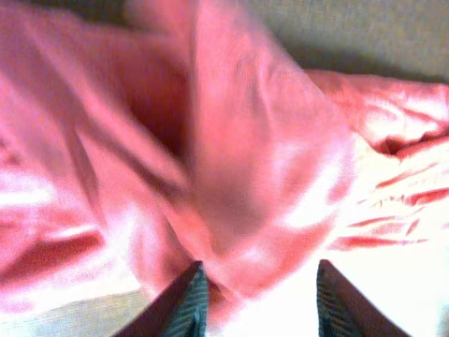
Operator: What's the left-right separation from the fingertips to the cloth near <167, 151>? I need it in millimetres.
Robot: 47 mm left
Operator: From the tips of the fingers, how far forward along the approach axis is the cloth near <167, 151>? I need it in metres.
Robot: Approximately 0.070 m
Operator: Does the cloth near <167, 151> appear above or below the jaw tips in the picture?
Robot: Above
